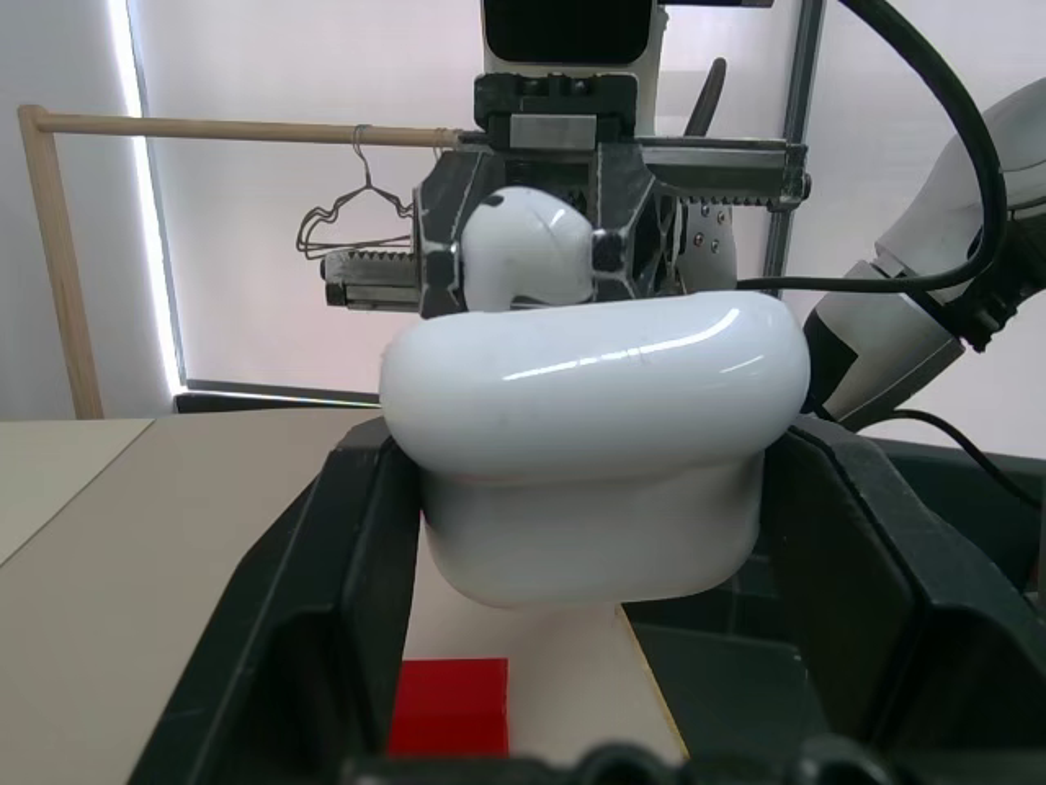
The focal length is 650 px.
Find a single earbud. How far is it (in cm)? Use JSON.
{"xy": [523, 249], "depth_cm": 10.3}
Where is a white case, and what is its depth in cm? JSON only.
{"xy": [595, 442], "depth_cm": 7.6}
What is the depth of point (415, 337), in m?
0.080
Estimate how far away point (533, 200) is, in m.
0.106
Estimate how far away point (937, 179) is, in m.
0.291
